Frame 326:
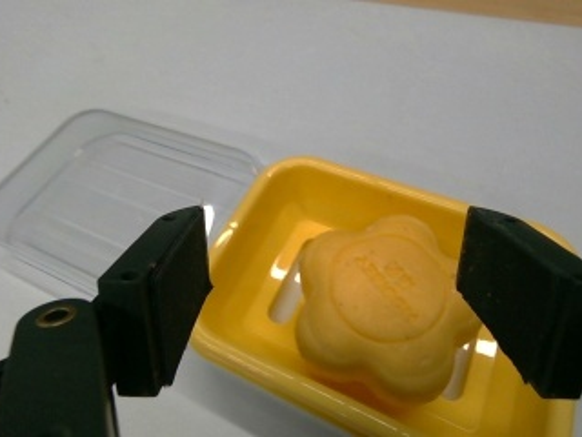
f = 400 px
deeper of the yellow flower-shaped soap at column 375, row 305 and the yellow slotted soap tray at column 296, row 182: The yellow slotted soap tray.
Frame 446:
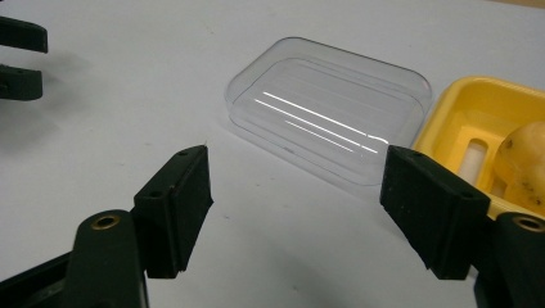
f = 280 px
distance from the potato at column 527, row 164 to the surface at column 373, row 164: 2.9 inches.
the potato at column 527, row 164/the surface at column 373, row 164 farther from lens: The surface at column 373, row 164.
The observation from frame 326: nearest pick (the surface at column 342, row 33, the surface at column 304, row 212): The surface at column 304, row 212.
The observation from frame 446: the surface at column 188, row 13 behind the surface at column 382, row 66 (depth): 3.4 inches.
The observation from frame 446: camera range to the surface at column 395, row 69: 9.1 inches.
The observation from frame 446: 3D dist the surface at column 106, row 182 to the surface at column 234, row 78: 5.0 inches.
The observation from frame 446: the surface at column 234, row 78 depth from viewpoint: 9.5 inches.
